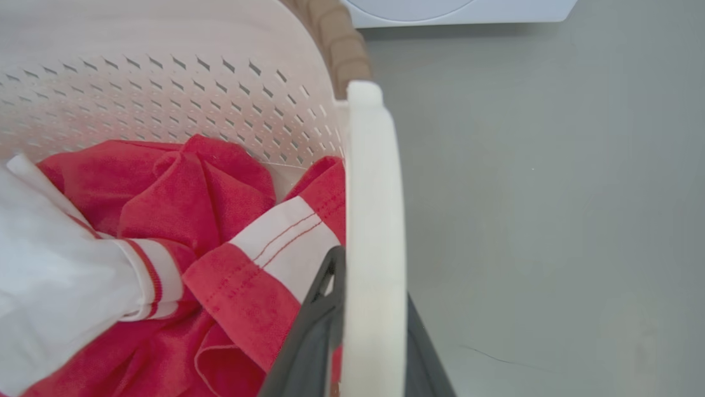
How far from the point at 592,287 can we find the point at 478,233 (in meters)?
0.08

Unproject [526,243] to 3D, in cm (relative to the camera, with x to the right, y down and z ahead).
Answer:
(12.3, 3.2, 21.9)

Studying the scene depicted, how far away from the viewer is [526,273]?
0.703 ft

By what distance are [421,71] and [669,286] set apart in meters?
0.23

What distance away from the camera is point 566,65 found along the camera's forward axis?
0.819 feet

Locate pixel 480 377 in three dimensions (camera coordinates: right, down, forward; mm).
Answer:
(85, 119, 197)

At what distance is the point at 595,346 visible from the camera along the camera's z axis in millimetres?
195

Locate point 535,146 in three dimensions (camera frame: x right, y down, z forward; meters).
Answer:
(0.137, -0.039, 0.237)

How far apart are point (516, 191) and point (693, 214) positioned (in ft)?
0.39

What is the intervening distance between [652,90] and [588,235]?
0.12m

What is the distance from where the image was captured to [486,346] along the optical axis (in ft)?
0.67

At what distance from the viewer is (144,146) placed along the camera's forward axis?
18.8 centimetres

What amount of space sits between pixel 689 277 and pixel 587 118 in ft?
0.42

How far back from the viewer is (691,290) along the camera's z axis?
0.19m

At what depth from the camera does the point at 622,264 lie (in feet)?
0.68

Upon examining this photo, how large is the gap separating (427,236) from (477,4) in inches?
6.86

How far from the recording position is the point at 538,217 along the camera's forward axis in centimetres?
22.3

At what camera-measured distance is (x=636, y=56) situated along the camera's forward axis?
0.787 feet
